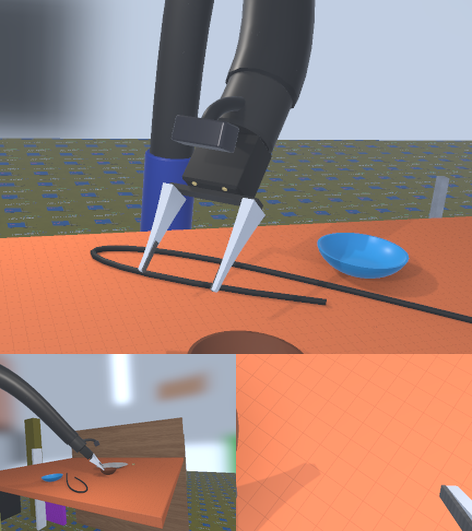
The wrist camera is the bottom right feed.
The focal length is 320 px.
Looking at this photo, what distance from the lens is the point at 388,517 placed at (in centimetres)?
17.3

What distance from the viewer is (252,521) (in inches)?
6.67

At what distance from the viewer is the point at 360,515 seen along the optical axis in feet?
0.567

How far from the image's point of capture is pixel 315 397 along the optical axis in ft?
0.640

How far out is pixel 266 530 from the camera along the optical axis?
0.552ft

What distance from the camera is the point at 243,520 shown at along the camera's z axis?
16.9 cm

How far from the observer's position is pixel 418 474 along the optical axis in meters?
0.182
